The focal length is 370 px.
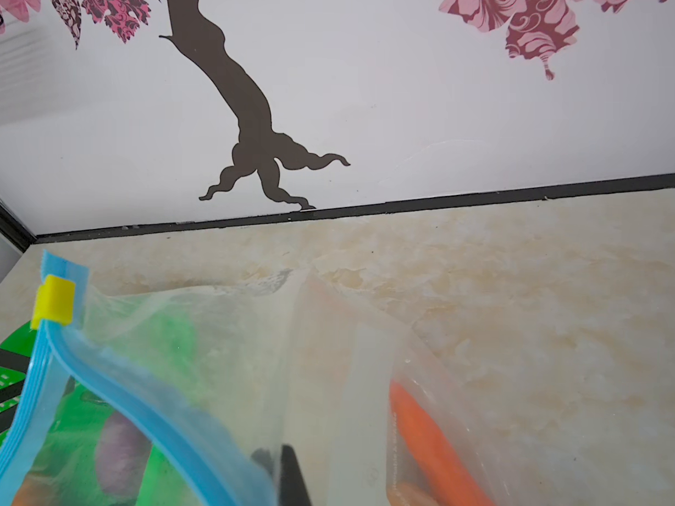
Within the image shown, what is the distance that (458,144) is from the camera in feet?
1.626

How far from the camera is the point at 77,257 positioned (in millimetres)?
598

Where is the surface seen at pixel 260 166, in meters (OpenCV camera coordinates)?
(-0.120, -0.121, 0.542)

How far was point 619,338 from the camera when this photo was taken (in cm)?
36.3

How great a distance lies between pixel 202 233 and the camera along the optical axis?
0.567 meters

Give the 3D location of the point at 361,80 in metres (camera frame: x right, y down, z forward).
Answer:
(0.023, -0.192, 0.452)

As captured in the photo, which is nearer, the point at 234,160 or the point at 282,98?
the point at 282,98

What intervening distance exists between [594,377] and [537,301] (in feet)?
0.245

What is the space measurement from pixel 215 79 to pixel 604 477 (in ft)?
1.718

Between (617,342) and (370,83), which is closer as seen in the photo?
(617,342)

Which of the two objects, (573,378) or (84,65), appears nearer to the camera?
(573,378)

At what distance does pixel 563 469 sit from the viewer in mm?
307

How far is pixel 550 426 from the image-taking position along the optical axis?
32.7 centimetres

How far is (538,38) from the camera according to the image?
16.41 inches

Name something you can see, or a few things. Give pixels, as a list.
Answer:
- zip-top bag (331, 355)
- zipper (154, 421)

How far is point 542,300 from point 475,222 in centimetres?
11.4

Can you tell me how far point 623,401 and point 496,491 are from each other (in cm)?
12.0

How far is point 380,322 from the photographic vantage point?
409 millimetres
